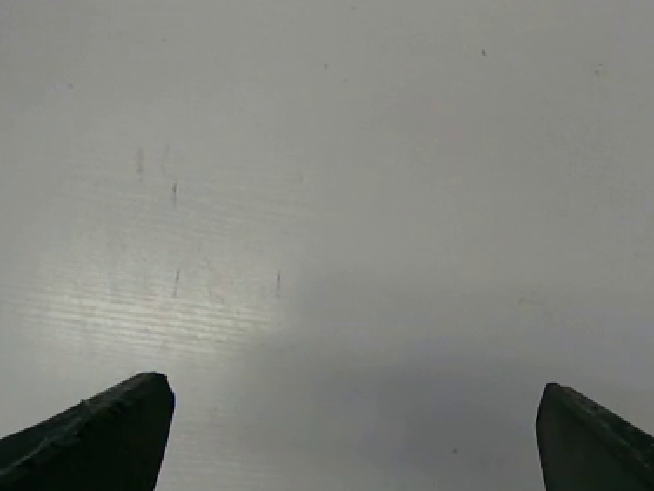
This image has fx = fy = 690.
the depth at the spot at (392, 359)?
Somewhere near 0.443 m.
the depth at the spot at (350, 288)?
Somewhere near 0.447 m.
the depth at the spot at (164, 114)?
Somewhere near 0.453 m.
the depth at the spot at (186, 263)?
Somewhere near 0.443 m.
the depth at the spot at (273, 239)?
Somewhere near 0.447 m.
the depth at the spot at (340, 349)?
Somewhere near 0.442 m.
